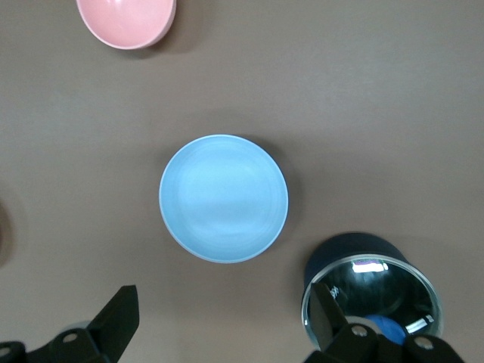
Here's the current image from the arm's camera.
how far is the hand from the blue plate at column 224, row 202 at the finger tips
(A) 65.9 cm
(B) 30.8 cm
(B)
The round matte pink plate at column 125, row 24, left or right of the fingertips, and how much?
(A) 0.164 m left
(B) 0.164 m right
(A)
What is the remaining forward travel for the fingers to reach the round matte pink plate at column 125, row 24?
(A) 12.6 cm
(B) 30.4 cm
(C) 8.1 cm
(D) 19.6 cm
(B)
